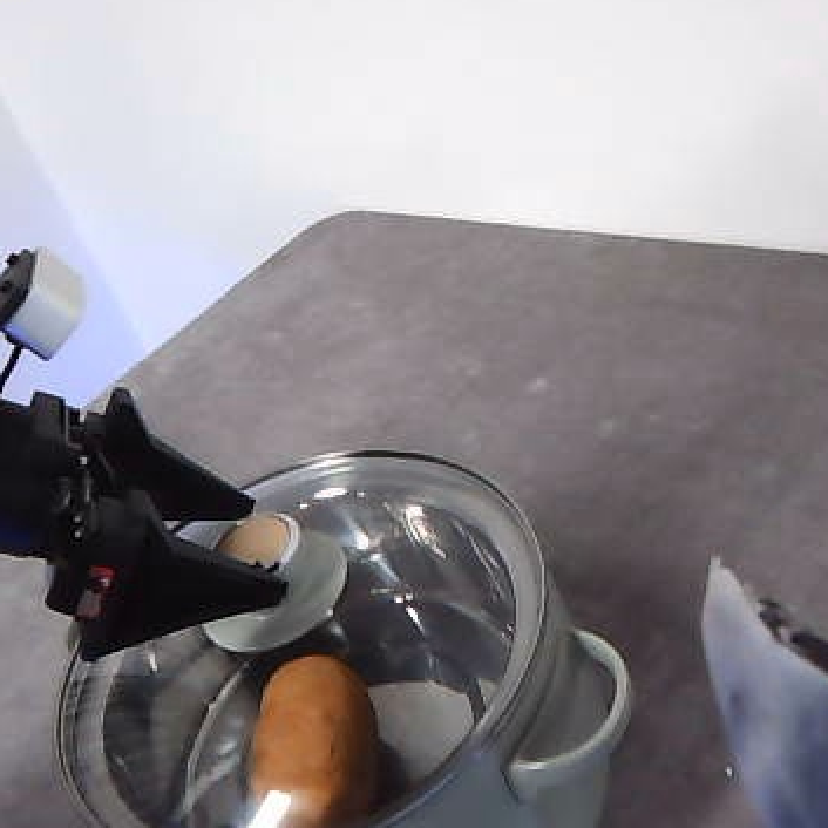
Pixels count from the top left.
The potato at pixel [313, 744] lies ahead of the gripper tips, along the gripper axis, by 276 mm.
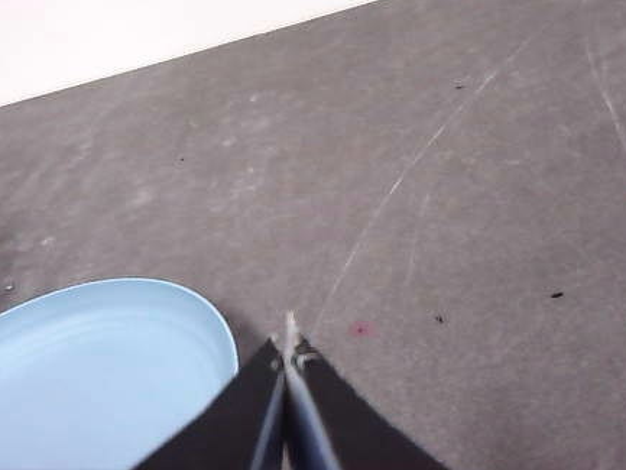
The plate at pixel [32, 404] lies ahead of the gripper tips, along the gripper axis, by 155 mm.
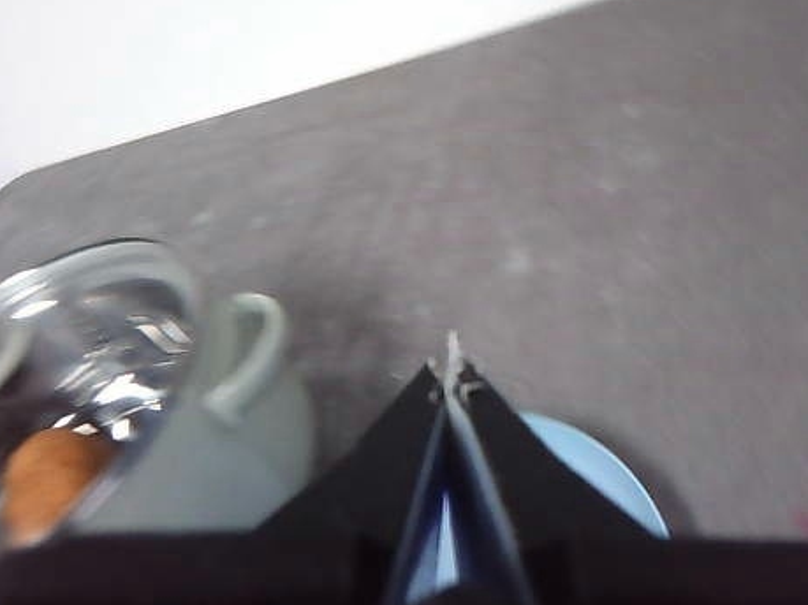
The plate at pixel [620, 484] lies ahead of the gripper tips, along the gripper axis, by 188 mm.
